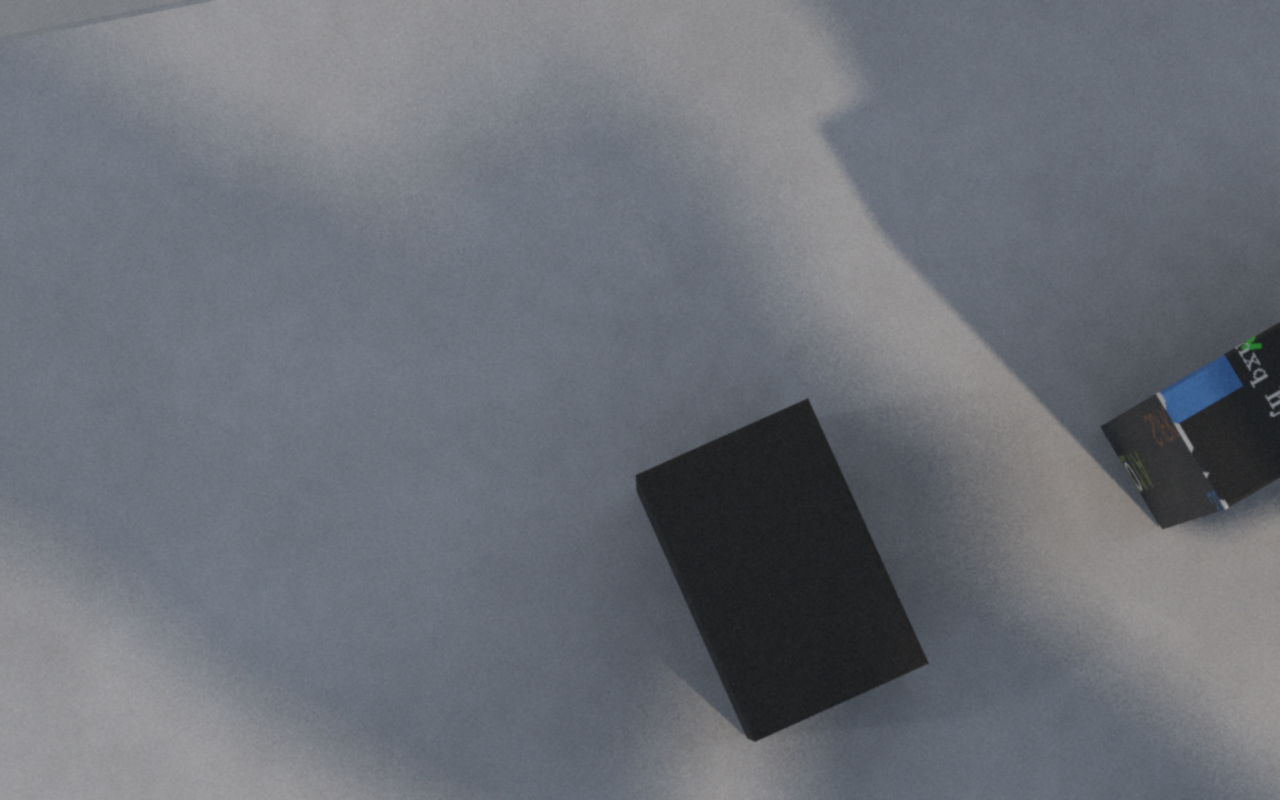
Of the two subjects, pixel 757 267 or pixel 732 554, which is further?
pixel 757 267

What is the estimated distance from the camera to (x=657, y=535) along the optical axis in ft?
2.134

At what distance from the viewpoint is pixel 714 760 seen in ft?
2.157

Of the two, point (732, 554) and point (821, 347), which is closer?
point (732, 554)

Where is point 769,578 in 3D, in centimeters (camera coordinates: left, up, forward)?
(-2.8, -3.8, 61.0)

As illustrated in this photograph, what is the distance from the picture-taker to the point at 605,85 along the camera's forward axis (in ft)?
2.211

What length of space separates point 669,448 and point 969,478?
2.77 inches

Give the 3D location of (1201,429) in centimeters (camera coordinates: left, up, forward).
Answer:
(-11.6, -0.6, 59.0)

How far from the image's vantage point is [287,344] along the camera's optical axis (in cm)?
66.8

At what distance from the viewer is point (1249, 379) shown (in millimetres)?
591

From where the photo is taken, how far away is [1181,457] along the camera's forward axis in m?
0.601

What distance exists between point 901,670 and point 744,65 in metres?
0.155

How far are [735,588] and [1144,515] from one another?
0.365 ft

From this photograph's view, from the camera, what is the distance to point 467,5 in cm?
67.6

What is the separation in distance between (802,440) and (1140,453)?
0.266 feet

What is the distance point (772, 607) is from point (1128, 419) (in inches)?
3.61

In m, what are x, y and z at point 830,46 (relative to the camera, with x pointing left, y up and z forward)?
(-0.045, 0.084, 0.675)

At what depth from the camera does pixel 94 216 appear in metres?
0.671

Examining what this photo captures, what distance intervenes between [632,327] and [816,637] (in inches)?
3.86

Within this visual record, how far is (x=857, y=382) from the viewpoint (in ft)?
2.187
